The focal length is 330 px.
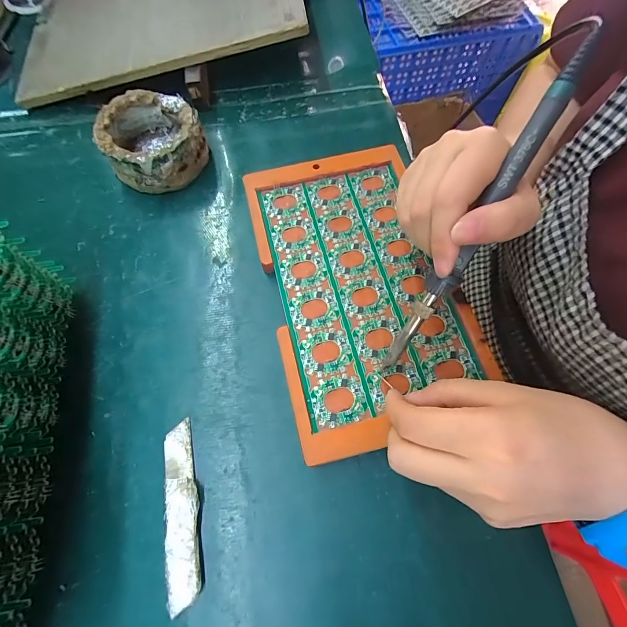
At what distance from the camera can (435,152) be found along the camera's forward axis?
0.197m

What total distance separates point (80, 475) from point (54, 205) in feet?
0.759

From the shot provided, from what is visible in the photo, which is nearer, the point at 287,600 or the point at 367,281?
the point at 287,600

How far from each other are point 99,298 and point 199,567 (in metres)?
0.203

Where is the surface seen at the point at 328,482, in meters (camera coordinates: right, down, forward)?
(0.010, 0.109, 0.214)

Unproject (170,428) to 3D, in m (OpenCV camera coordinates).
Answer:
(-0.097, 0.078, 0.225)

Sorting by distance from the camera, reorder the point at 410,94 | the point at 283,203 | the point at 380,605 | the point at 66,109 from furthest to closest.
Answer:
1. the point at 410,94
2. the point at 66,109
3. the point at 283,203
4. the point at 380,605

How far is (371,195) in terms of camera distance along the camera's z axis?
0.284 m

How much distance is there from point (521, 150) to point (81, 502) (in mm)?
328

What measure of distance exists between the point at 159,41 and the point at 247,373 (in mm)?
391

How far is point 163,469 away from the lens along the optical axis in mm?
216

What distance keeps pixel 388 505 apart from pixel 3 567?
0.212 m

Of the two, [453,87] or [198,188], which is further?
[453,87]

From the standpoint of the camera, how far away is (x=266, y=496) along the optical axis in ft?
0.688

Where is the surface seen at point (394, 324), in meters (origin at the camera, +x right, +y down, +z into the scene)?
(0.059, 0.008, 0.240)

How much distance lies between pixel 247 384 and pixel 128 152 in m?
0.208

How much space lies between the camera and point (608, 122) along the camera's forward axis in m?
0.184

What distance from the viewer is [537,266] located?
0.696ft

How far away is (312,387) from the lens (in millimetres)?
225

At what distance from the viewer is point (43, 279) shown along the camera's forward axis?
228 mm

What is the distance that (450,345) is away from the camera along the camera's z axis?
234 mm

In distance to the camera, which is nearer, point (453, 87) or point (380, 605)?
point (380, 605)

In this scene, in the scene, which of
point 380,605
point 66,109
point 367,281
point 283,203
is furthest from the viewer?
point 66,109
